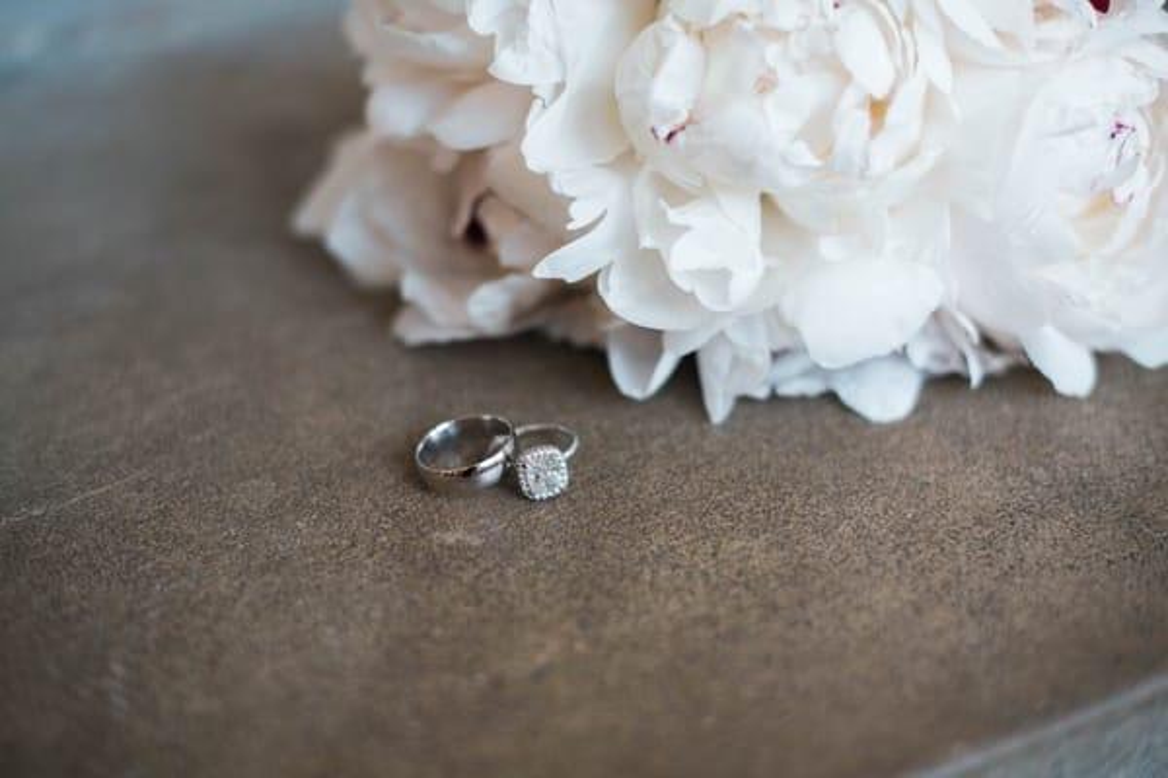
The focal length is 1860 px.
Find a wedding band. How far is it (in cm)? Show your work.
Position in the image: (466, 454)
Endpoints: (419, 471), (514, 436)
Apparent size = √((514 − 419)² + (471 − 436)²) = 101 px
Physical size ≈ 2.2 cm
Depth = focal length × physical size / apparent size = 1860 × 2.2 / 101 = 40.5 cm
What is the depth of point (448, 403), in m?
0.418
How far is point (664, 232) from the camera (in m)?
0.367
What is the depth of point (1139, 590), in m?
0.348
